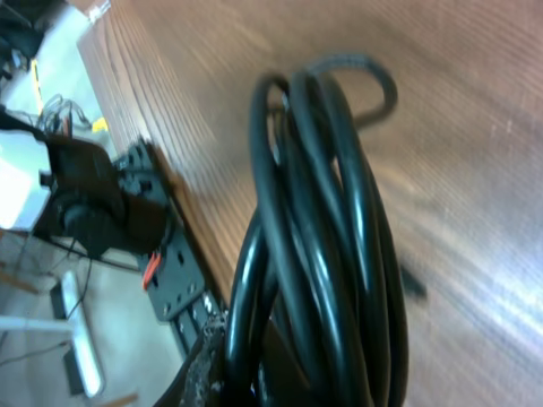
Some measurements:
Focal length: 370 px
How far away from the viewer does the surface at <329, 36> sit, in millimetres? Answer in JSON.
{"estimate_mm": 402}
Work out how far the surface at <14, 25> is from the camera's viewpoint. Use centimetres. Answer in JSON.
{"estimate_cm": 333.8}
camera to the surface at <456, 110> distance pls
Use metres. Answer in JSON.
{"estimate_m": 0.311}
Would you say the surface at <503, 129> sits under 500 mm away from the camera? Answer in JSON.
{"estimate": true}
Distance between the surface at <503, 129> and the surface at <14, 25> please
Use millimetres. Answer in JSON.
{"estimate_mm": 4355}
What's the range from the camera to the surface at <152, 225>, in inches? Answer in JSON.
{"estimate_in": 14.5}
